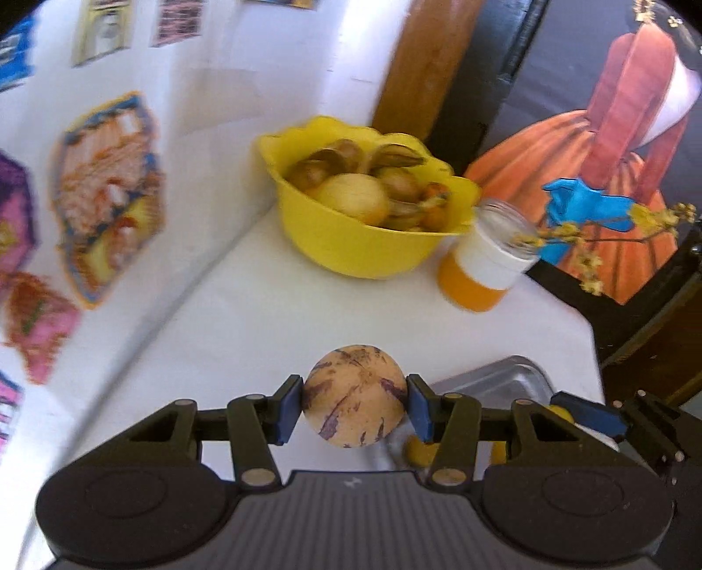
The distance from the camera to the point at (87,179) is 10.1 cm.
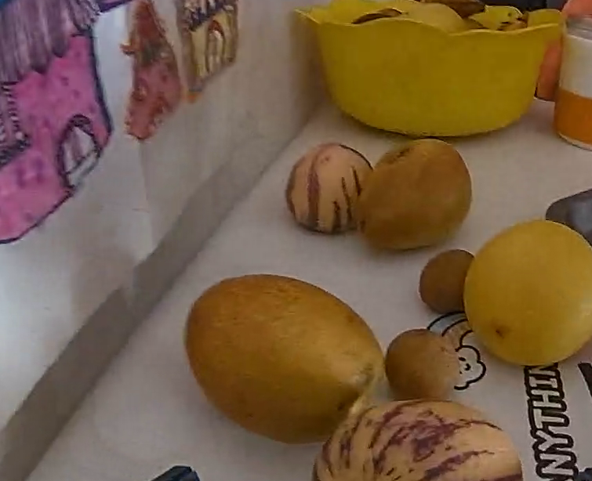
The distance from the camera to the point at (435,414) is 12.9 cm.
